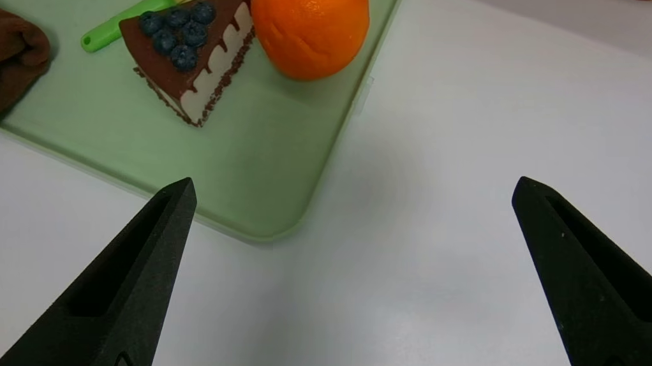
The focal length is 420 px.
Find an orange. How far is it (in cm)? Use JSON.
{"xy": [309, 9], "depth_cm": 22.8}
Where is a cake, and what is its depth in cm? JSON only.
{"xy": [187, 41], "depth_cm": 25.3}
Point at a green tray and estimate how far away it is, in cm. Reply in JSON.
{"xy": [91, 114], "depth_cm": 30.0}
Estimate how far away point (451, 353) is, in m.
0.27
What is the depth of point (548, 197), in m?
0.10
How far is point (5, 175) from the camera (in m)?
0.30
